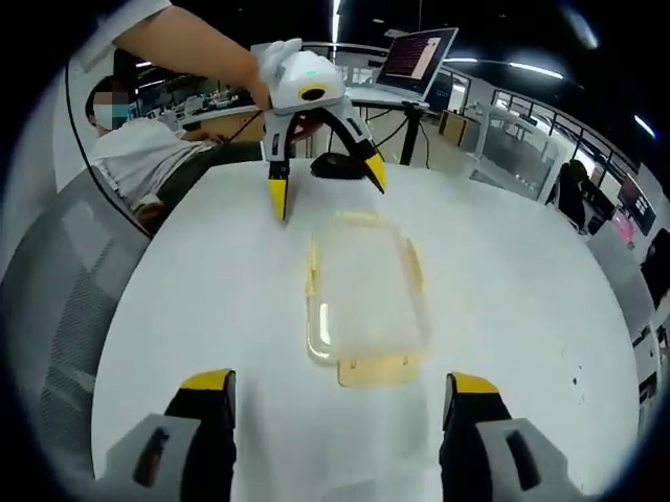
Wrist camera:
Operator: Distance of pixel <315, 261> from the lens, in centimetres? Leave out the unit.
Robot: 22.5
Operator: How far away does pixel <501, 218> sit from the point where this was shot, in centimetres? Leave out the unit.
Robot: 35.0
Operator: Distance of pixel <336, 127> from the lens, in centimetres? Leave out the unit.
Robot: 22.6
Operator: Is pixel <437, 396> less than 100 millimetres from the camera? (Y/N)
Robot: N
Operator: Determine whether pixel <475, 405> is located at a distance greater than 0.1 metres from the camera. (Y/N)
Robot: N
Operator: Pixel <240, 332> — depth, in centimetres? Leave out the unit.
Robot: 17.5
